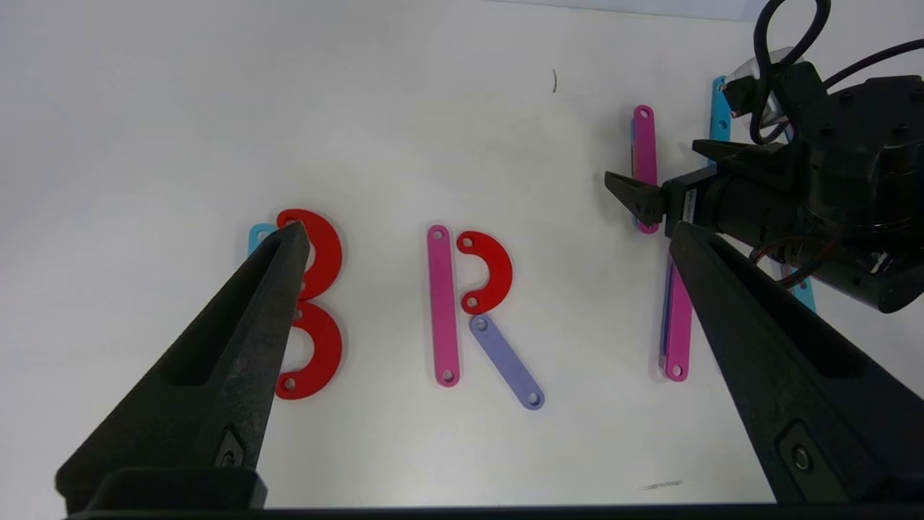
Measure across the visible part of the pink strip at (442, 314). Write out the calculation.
Real span ≈ 13.0 cm
Edge pixels: (438, 225), (447, 386)
Span in the image = √((447 − 438)² + (386 − 225)²) = 161 px
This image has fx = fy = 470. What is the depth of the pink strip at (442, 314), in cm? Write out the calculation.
Depth = focal length × real span ÷ span in the image = 470 × 13.0 ÷ 161 = 38.0 cm
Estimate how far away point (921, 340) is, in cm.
45.2
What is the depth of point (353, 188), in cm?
38.7
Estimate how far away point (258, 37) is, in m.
0.407
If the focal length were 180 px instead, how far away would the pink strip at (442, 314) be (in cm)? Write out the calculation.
Depth = focal length × real span ÷ span in the image = 180 × 13.0 ÷ 161 = 14.5 cm
